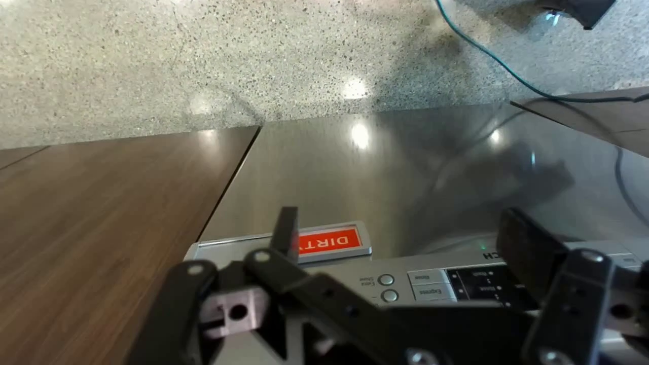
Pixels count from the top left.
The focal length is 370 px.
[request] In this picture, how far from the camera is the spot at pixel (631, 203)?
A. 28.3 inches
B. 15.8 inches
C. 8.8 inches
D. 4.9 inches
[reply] B
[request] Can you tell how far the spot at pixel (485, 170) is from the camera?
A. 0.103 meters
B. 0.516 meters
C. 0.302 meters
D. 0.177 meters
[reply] B
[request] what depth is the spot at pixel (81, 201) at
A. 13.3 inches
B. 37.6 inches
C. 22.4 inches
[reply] C
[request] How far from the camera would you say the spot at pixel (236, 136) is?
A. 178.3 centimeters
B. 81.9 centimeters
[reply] B
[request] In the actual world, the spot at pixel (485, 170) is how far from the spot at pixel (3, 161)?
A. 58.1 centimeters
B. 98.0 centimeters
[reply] B
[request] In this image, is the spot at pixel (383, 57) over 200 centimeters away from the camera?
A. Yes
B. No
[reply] B
